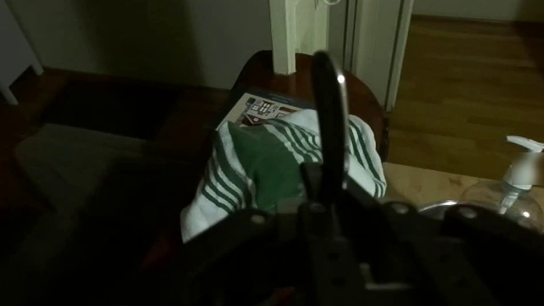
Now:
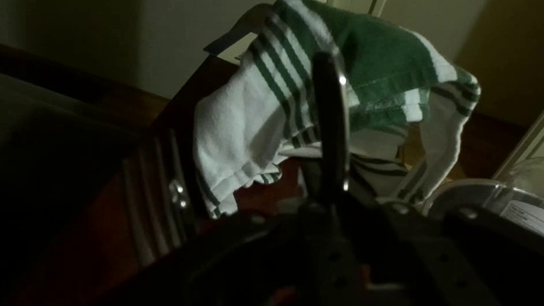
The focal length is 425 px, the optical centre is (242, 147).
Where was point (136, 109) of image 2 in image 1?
[206, 108]
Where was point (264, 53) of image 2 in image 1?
[207, 186]
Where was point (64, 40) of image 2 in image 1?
[134, 59]
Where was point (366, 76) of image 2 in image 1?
[267, 203]
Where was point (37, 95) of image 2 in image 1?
[112, 145]
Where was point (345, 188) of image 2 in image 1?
on the gripper
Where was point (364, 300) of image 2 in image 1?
on the gripper
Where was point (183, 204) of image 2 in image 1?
hidden
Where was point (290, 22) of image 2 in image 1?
[220, 160]
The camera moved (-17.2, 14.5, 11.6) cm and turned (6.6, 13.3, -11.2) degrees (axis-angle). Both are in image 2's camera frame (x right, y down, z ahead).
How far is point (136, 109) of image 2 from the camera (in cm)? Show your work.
Same point in image 1: (206, 108)
Lens distortion: small
Corrected for the turn = (206, 108) rotated by (-6.6, -13.3, 11.2) degrees = (108, 140)
Shift in y = 140 − 109 = 31 px
Pixels from centre = 140 − 147 = -7 px
Depth = (focal length × move down − pixels from centre × move ahead) ÷ shift = (425 × 14.5 − (-7) × 11.6) ÷ 31 = (6162.5 − (-81.2)) ÷ 31 = 6243.7 ÷ 31 = 201.4 cm
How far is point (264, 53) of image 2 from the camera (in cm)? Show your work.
Same point in image 1: (207, 186)
Lens distortion: small
Corrected for the turn = (207, 186) rotated by (-6.6, -13.3, 11.2) degrees = (90, 221)
Shift in x = 90 − 264 = -174 px
Pixels from centre = 90 − 242 = -152 px
Depth = (focal length × move right − pixels from centre × move ahead) ÷ shift = (425 × (-17.2) − (-152) × 11.6) ÷ (-174) = (-7310 − (-1763.2)) ÷ (-174) = -5546.8 ÷ (-174) = 31.9 cm
